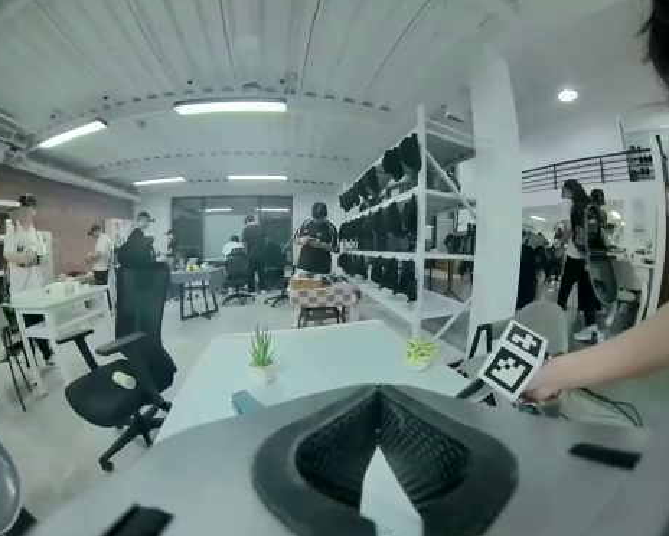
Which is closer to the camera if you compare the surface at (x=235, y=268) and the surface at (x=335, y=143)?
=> the surface at (x=335, y=143)
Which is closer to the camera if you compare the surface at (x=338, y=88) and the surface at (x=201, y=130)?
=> the surface at (x=338, y=88)
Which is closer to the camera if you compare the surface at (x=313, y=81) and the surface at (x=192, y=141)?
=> the surface at (x=313, y=81)
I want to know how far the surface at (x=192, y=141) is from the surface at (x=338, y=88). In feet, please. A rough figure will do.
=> ~9 feet
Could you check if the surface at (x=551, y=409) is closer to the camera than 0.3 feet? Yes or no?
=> No
